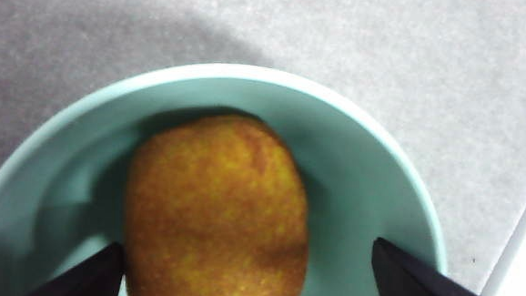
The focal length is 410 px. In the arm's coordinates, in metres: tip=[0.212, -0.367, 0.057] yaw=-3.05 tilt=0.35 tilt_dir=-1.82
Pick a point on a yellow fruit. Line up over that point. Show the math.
Yellow fruit: pixel (217, 206)
Where the gripper would land: (253, 252)
Gap right in the picture ≈ -0.011 m
Gap up in the picture ≈ 0.016 m
Picture right, in the arm's axes = (cos(yaw), sin(yaw)) = (cos(-3.05), sin(-3.05)) = (-0.996, -0.091)
Picture up, in the arm's axes = (-sin(yaw), cos(yaw)) = (0.091, -0.996)
Move = gap right · picture right + gap up · picture up = -0.011 · (-0.996, -0.091) + 0.016 · (0.091, -0.996) = (0.012, -0.015) m
New position = tip + move = (0.212, -0.367) + (0.012, -0.015) = (0.224, -0.382) m
Length of the move = √(0.012² + (-0.015)²) = 0.019 m
Already lined up (within 0.02 m)? 0.019 < 0.02, so yes
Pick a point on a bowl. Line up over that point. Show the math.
Bowl: pixel (49, 209)
Where the gripper would land: (253, 252)
Gap right in the picture ≈ -0.057 m
Gap up in the picture ≈ 0.014 m
Picture right, in the arm's axes = (cos(yaw), sin(yaw)) = (cos(-3.05), sin(-3.05)) = (-0.996, -0.091)
Picture up, in the arm's axes = (-sin(yaw), cos(yaw)) = (0.091, -0.996)
Move = gap right · picture right + gap up · picture up = -0.057 · (-0.996, -0.091) + 0.014 · (0.091, -0.996) = (0.058, -0.009) m
New position = tip + move = (0.212, -0.367) + (0.058, -0.009) = (0.270, -0.376) m
Length of the move = √(0.058² + (-0.009)²) = 0.059 m
Already lined up (within 0.02 m)? 0.059 ≥ 0.02, so no
